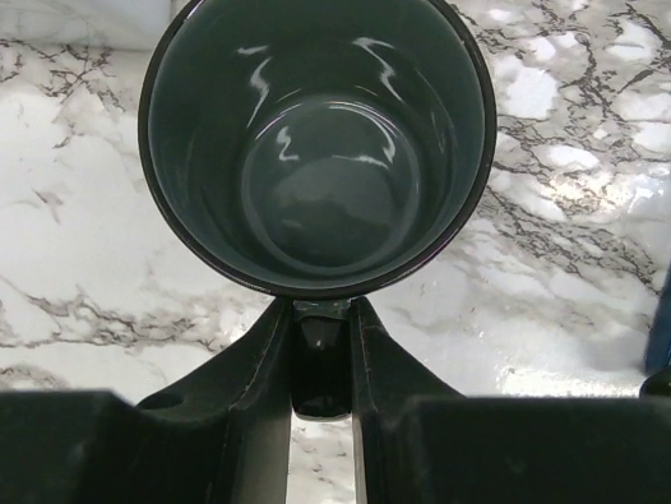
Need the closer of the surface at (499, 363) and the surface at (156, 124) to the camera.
The surface at (156, 124)
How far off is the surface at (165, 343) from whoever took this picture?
0.238 meters
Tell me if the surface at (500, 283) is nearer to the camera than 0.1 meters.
No
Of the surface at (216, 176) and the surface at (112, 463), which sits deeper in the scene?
The surface at (216, 176)
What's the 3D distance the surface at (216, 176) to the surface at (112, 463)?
0.129 meters
